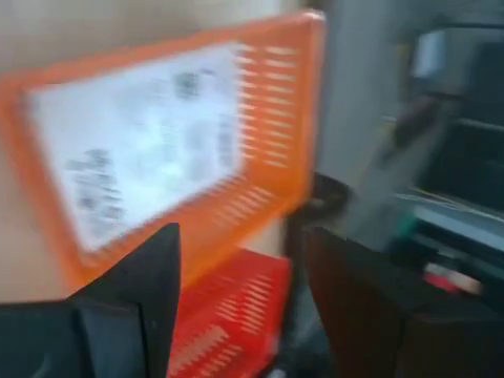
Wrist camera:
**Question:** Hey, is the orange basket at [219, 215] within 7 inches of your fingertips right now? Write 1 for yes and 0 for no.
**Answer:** 1

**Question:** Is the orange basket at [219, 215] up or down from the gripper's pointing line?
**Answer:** down

